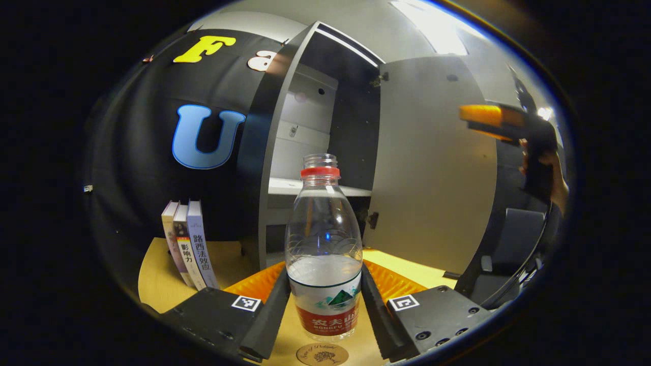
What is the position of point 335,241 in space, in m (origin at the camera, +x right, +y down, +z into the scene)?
(0.008, 0.042, 0.101)

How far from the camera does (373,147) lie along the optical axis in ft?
1.678

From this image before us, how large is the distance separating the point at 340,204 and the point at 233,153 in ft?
2.091

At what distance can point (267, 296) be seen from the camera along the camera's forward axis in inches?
3.18

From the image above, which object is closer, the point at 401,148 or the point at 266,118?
the point at 266,118

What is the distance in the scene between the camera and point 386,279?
98mm

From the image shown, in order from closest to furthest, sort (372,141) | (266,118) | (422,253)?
(266,118) < (422,253) < (372,141)

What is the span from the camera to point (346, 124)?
24.35 inches

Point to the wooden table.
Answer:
[157,277]

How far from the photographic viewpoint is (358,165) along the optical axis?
0.559m

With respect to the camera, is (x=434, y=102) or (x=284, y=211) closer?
(x=434, y=102)

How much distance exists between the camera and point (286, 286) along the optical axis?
0.331ft

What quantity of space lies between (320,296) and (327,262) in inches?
1.32

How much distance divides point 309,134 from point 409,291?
2.126 ft

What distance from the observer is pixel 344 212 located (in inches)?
4.39

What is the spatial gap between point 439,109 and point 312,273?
0.502 m

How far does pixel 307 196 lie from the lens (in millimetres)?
113

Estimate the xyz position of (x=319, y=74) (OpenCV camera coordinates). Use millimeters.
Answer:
(-22, -598, 608)
